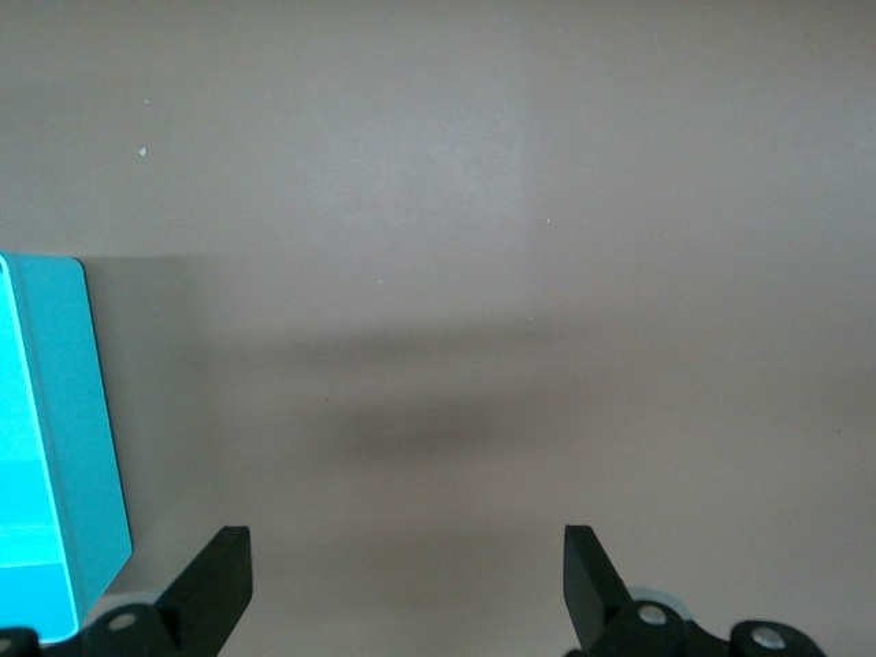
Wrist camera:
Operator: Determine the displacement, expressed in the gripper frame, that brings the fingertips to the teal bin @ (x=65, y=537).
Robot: left 293 mm, down 123 mm, forward 247 mm
